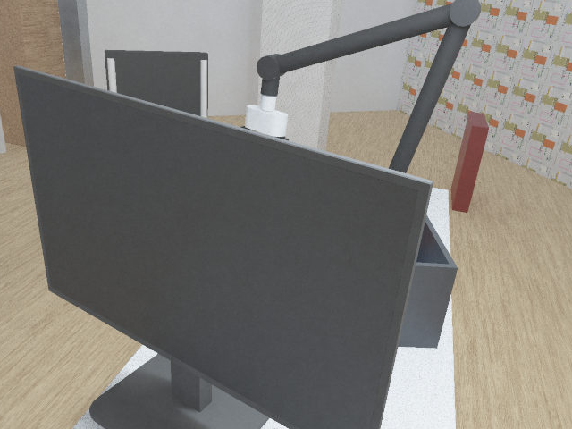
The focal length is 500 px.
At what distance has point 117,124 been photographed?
59.7cm

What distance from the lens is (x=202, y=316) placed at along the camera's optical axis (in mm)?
629

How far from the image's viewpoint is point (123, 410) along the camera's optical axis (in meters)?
0.718

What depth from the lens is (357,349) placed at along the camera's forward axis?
506mm

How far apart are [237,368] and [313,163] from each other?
0.988 ft

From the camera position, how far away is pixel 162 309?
67.2 centimetres

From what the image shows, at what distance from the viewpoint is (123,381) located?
767 mm

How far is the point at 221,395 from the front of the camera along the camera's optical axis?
75.3 centimetres

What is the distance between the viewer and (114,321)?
2.451ft

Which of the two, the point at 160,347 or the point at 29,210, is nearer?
the point at 160,347

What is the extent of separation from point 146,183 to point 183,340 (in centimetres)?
21.4

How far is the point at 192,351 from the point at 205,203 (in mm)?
222

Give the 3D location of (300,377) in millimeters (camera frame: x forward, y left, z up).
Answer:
(567, -17, -184)

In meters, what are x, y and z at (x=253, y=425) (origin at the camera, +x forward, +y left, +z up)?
(0.706, 0.045, -0.296)

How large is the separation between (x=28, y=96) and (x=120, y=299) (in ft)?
0.981

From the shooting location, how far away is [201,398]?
28.09 inches

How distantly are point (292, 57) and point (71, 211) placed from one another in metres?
0.716

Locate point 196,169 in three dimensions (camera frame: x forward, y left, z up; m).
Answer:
(0.550, 0.097, 0.049)

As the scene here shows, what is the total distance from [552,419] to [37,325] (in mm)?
1758
